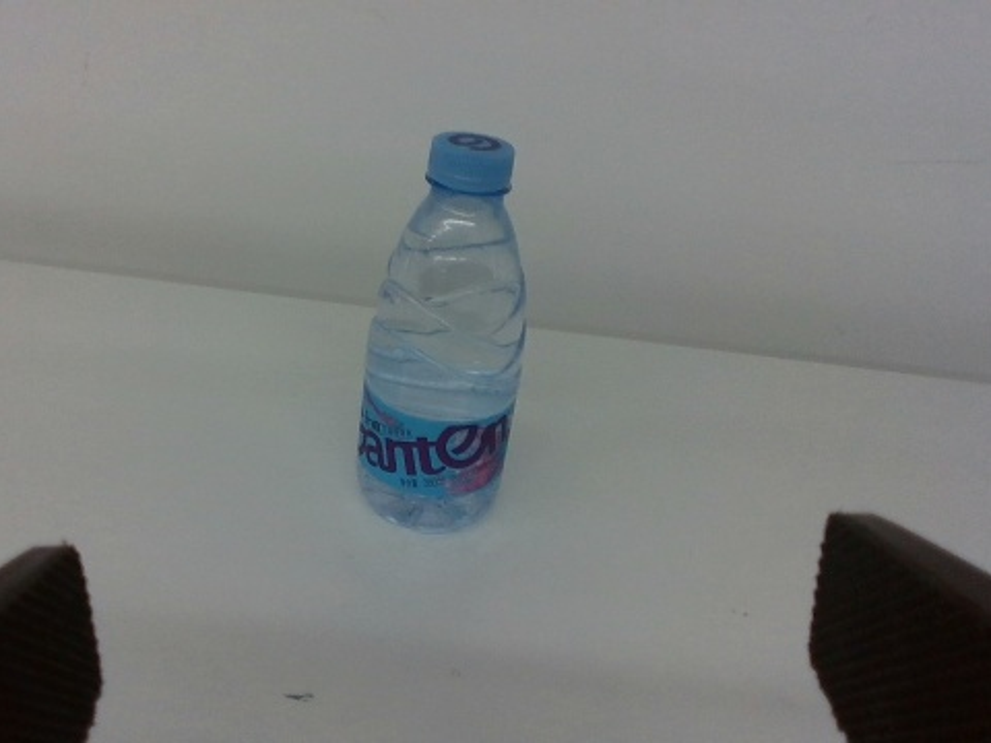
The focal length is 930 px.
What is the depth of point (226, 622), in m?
0.349
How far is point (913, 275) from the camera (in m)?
0.652
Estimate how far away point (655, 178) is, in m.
0.616
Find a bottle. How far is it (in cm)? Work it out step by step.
Location: (446, 339)
Edge pixels: (423, 531), (470, 133)
Apparent size = √((470 − 423)² + (531 − 133)²) = 401 px
Actual size ≈ 16.0 cm
Depth = focal length × actual size / apparent size = 930 × 16.0 / 401 = 37.1 cm
